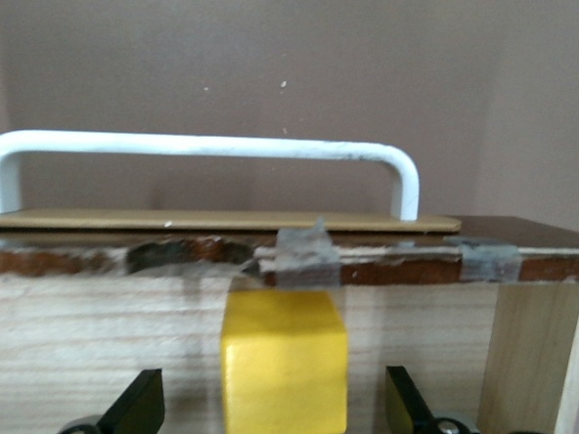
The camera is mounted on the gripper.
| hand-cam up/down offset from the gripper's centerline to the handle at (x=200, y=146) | Up 0.095 meters. |
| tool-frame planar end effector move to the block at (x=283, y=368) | Right 0.005 meters and up 0.015 meters. |
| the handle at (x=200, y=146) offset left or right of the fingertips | Left 0.026 meters. |
